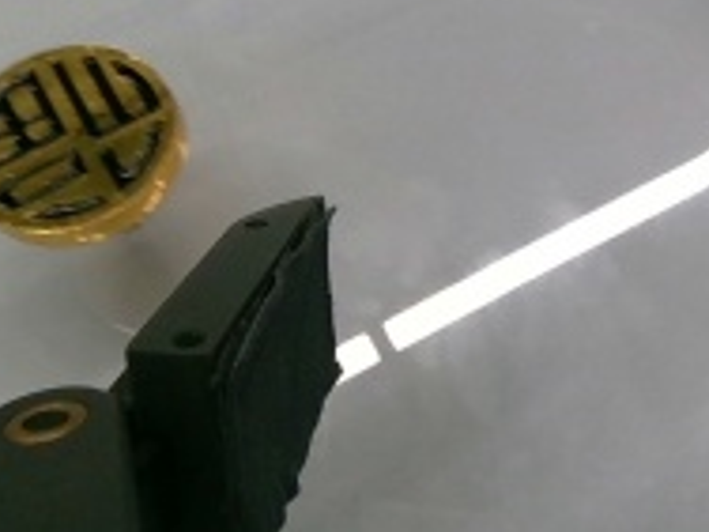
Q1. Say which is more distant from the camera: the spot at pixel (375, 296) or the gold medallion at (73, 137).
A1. The more distant is the spot at pixel (375, 296).

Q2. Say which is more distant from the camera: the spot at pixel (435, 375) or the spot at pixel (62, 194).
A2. The more distant is the spot at pixel (435, 375).

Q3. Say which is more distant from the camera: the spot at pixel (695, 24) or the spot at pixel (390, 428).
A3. The more distant is the spot at pixel (695, 24).

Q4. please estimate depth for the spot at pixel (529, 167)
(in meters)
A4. About 0.164 meters from the camera.

